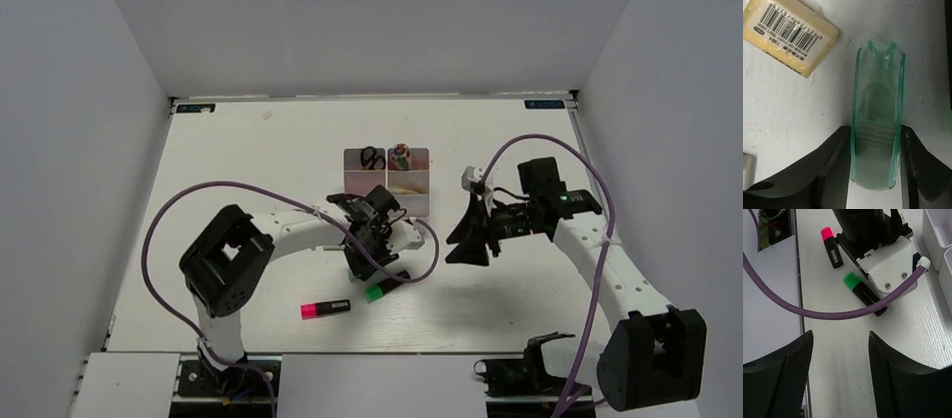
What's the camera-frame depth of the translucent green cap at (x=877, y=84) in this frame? 12.6 centimetres
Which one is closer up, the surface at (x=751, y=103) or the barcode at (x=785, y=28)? the barcode at (x=785, y=28)
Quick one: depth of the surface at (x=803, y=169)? 9.1 centimetres
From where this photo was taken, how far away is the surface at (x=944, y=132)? 14.8 centimetres
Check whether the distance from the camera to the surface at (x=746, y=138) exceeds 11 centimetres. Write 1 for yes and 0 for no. 1
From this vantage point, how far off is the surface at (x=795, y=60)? 11.6 centimetres
